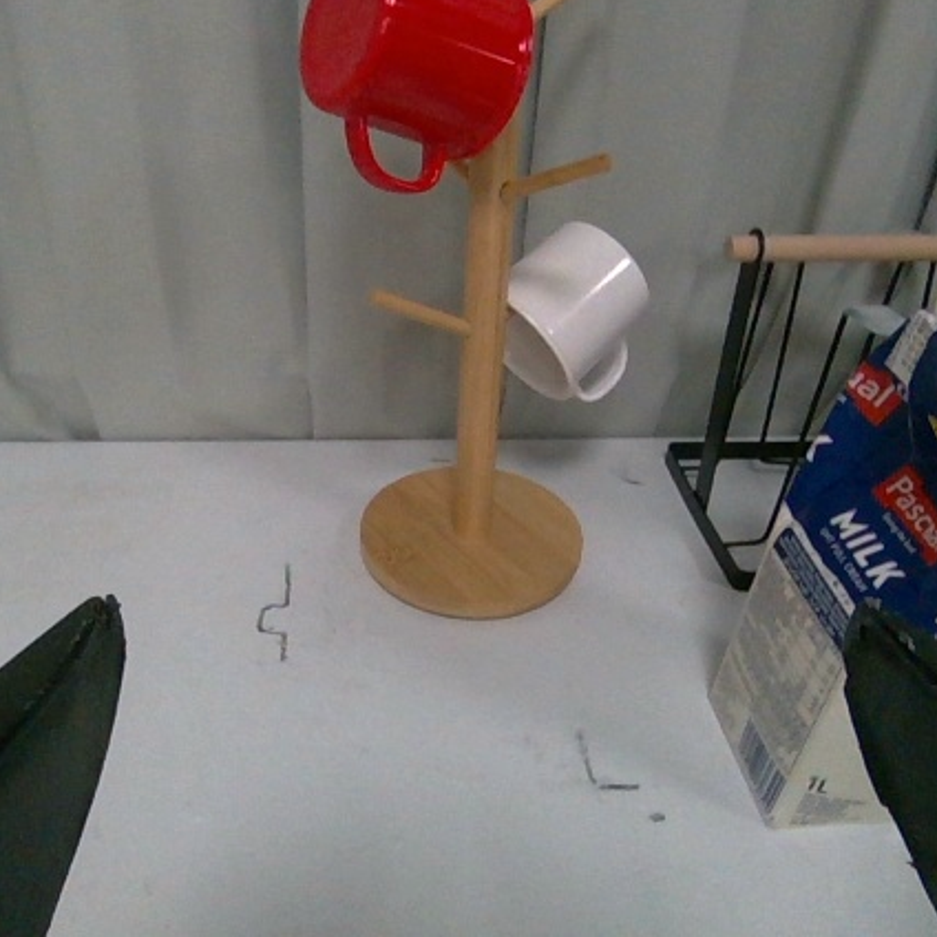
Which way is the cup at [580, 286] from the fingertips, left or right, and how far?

8.8cm right

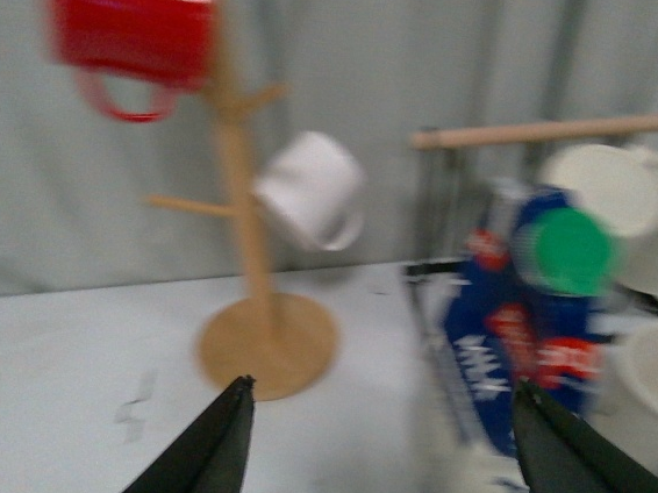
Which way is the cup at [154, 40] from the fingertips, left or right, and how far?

9.4cm left

